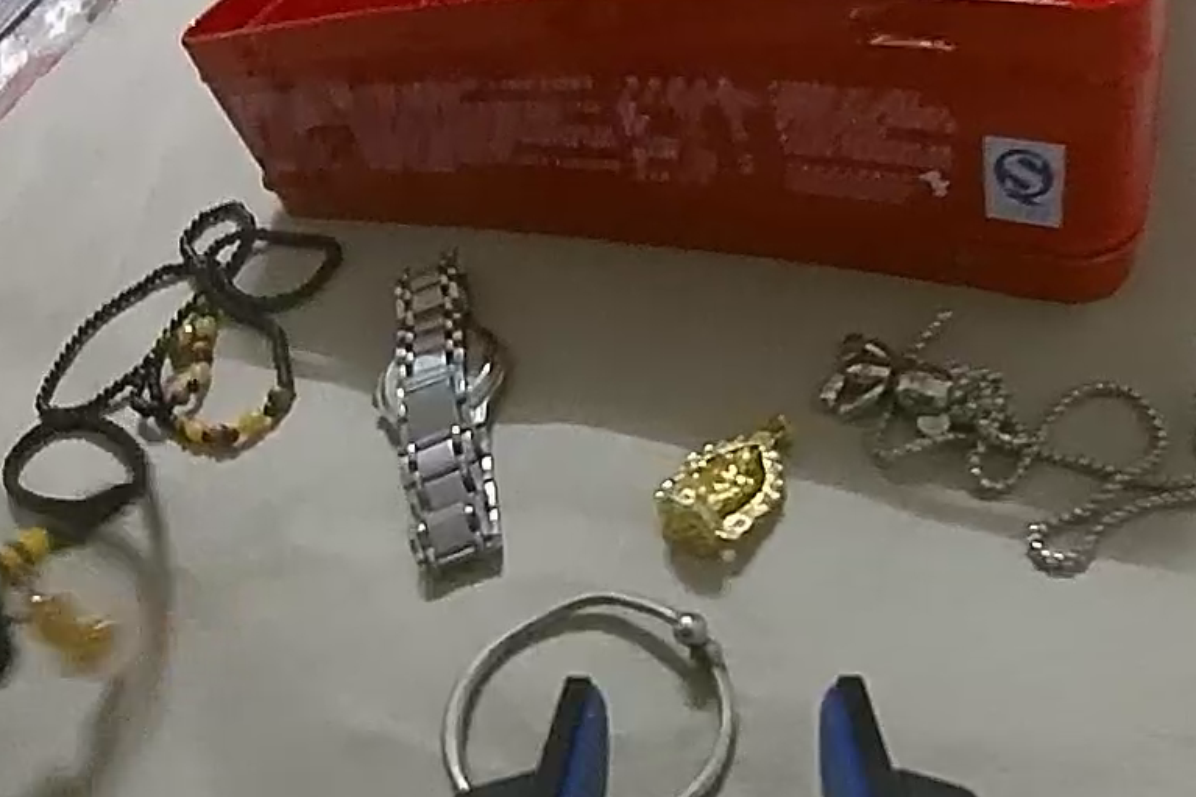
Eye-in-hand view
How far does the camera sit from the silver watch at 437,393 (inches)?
7.6 in.
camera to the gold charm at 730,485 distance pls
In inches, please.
6.6 in.
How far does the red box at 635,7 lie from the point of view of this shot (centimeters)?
16.2 cm.
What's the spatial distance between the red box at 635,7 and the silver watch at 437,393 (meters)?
0.087 m.
